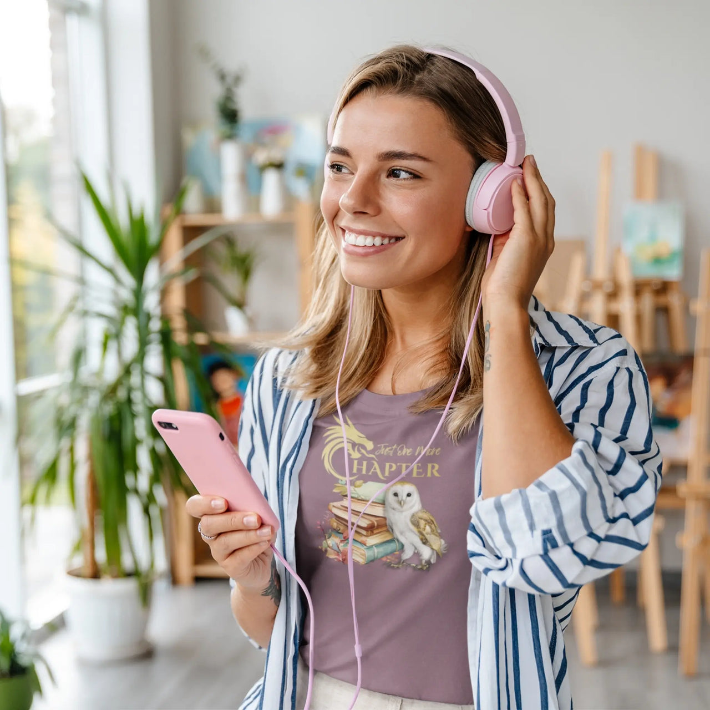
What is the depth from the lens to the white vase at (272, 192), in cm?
409.0
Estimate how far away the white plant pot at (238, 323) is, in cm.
413.3
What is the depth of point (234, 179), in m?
4.09
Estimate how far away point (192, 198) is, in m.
4.20
